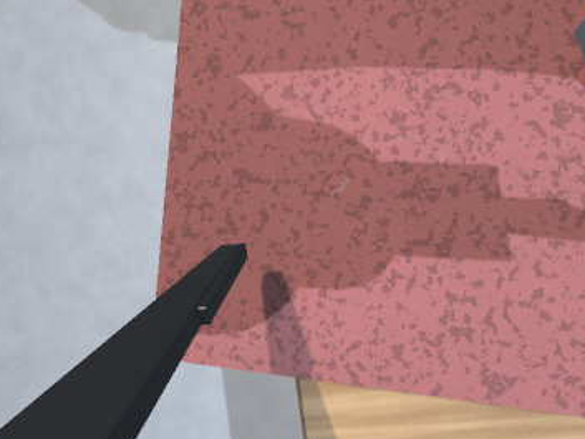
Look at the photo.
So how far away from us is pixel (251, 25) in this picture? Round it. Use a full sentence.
As far as I can tell, pixel (251, 25) is 6 inches from the camera.

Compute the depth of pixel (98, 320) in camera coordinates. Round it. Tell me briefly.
The camera is separated from pixel (98, 320) by 48 inches.

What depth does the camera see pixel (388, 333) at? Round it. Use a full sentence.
In this image, the depth of pixel (388, 333) is roughly 6 inches.

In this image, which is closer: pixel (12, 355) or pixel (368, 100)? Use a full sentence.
Of pixel (12, 355) and pixel (368, 100), nearest the camera position is pixel (368, 100).

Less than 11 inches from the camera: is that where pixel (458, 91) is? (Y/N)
Y.

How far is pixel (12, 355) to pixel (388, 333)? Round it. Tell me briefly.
The distance of pixel (12, 355) from pixel (388, 333) is about 53 inches.

